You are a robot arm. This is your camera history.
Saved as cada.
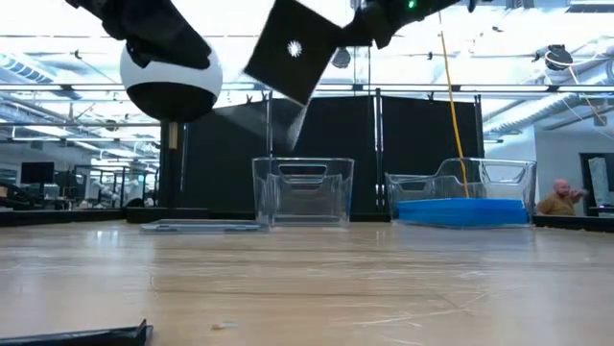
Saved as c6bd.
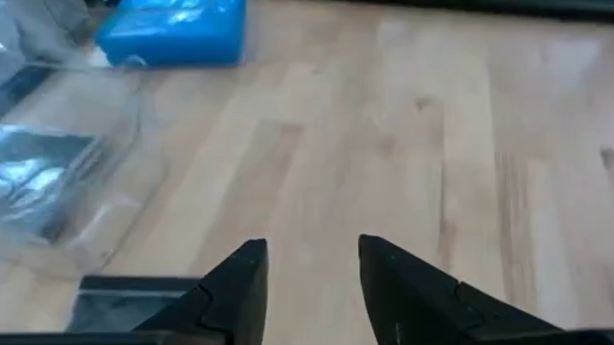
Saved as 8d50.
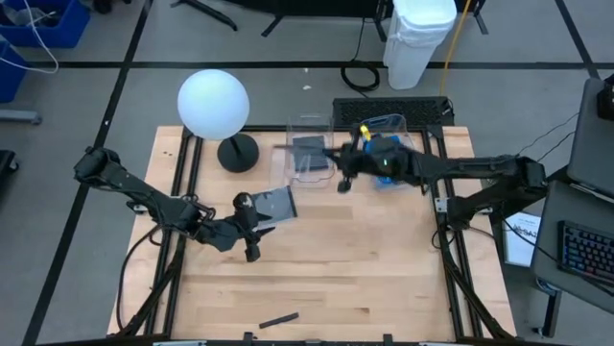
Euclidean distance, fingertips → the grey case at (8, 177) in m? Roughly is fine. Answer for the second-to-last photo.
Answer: Approximately 0.39 m.
